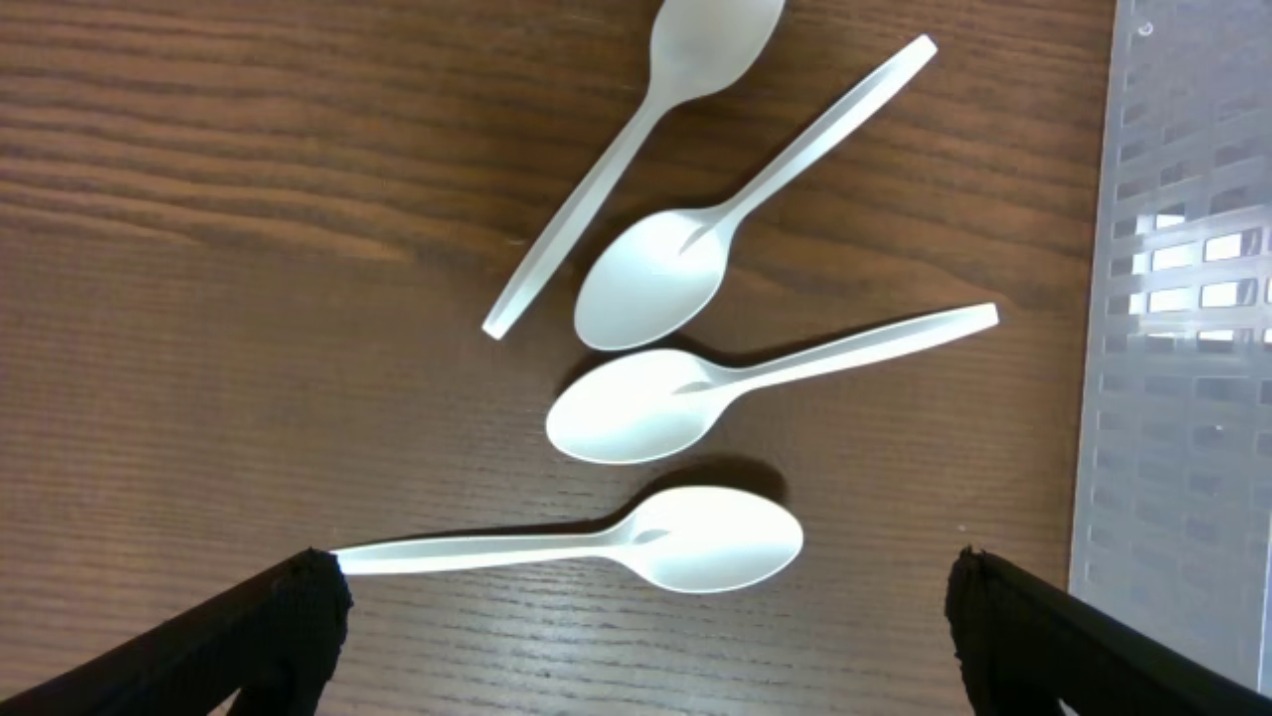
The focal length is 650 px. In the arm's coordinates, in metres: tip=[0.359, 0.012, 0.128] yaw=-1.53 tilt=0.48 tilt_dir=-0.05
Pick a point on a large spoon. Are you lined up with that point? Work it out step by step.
Large spoon: at (704, 539)
Spot straight below the gripper: (620, 464)
Error right in the image ≈ 0.030 m
Error up in the image ≈ -0.026 m
Image right, in the arm's axes = (cos(yaw), sin(yaw)) = (cos(-1.53), sin(-1.53)) = (0.041, -0.999)
Image up, in the arm's axes = (-sin(yaw), cos(yaw)) = (0.999, 0.041)
Move = error right × image right + error up × image up = 0.030 × (0.041, -0.999) + (-0.026) × (0.999, 0.041) = (-0.025, -0.031) m
New position = tip + move = (0.359, 0.012) + (-0.025, -0.031) = (0.334, -0.019) m
Length of the move = √((-0.025)² + (-0.031)²) = 0.040 m
Lined up (within 0.02 m)? 0.040 ≥ 0.02, so no
